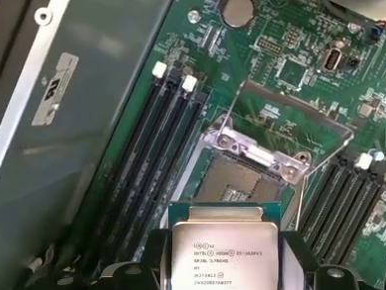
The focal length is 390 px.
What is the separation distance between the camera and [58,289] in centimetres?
9.8

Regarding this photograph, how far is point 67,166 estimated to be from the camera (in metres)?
0.21

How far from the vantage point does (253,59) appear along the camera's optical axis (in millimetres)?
247

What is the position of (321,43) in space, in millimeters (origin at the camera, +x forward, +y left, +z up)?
(242, -81, 64)

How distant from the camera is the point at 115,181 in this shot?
259mm

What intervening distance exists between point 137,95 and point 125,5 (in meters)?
0.08

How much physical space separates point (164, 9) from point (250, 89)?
75 mm

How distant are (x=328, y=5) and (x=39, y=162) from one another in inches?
6.75

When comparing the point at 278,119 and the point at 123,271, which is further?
the point at 278,119

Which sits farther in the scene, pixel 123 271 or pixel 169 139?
pixel 169 139

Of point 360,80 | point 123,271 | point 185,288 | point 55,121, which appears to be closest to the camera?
point 123,271

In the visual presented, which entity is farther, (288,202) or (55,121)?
(288,202)

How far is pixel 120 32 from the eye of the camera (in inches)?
7.45

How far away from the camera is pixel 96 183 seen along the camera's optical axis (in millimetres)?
264

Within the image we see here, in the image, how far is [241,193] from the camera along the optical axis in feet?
0.82

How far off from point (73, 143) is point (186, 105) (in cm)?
7.9

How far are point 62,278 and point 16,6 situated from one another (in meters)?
0.07

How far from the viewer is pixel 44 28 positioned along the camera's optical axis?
10.5 centimetres

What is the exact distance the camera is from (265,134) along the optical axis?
0.25 meters

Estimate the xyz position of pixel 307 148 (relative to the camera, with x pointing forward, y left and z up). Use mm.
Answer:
(250, -73, -2)

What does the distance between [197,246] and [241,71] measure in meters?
0.14

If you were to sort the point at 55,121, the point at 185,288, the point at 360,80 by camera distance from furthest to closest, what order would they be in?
the point at 360,80
the point at 55,121
the point at 185,288

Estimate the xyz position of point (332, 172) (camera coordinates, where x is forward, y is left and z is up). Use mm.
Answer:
(245, -87, -17)
